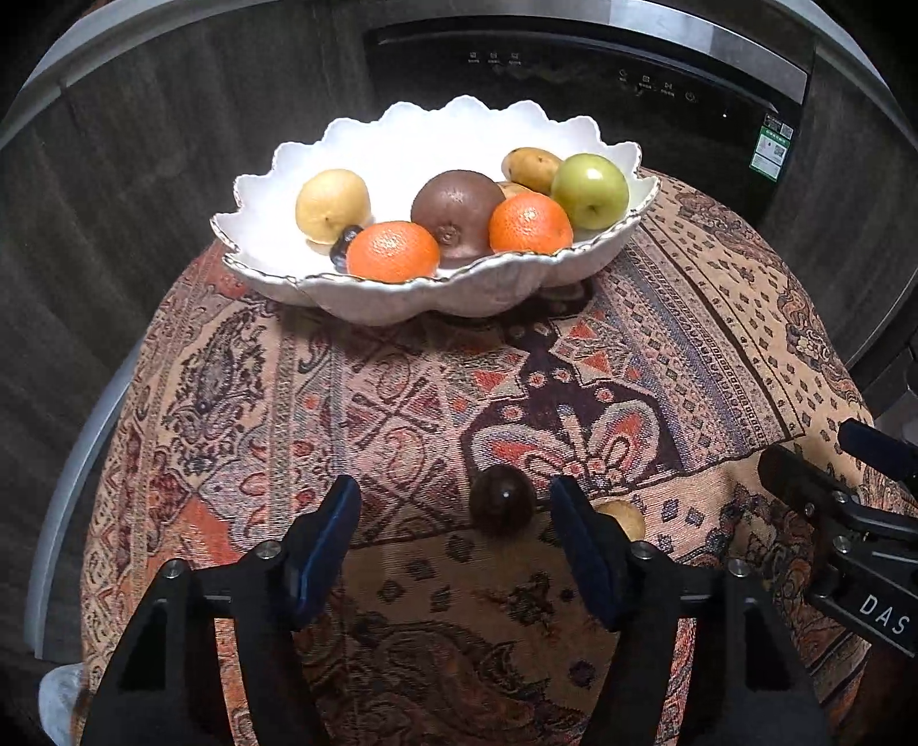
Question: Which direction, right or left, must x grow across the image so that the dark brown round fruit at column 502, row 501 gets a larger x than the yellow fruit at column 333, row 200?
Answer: right

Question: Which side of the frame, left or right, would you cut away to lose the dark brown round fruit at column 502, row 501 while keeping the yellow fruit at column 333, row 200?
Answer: right

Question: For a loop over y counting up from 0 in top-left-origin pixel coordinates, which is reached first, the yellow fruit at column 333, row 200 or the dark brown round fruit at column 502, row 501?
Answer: the yellow fruit

